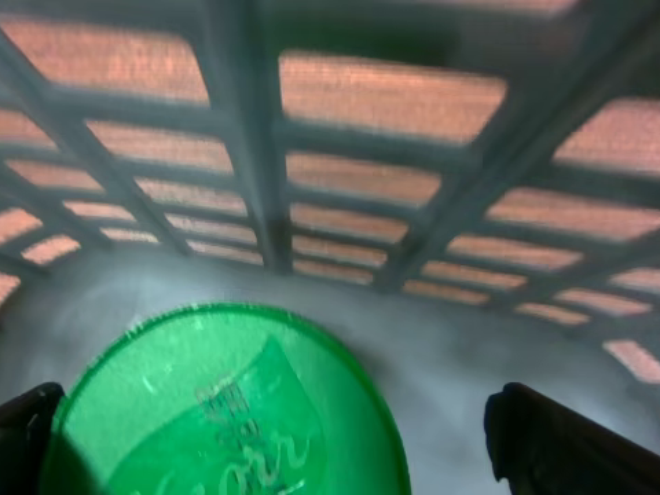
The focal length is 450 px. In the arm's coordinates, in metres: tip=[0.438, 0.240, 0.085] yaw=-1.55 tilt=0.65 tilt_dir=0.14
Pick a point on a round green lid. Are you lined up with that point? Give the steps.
Round green lid: pixel (224, 406)
Going straight down, the gripper lands at: (281, 406)
Gap right in the image: about -0.008 m
Gap up in the image: about 0.003 m
Image right, in the arm's axes = (cos(yaw), sin(yaw)) = (cos(-1.55), sin(-1.55)) = (0.021, -1.000)
Image up, in the arm's axes = (-sin(yaw), cos(yaw)) = (1.000, 0.021)
Move = gap right * image right + gap up * image up = -0.008 * (0.021, -1.000) + 0.003 * (1.000, 0.021) = (0.003, 0.008) m
Target = tip + move = (0.438, 0.240) + (0.003, 0.008) = (0.441, 0.248) m
Distance to move = sqrt(0.003^2 + 0.008^2) = 0.009 m
Lined up (within 0.02 m)? 0.009 < 0.02, so yes
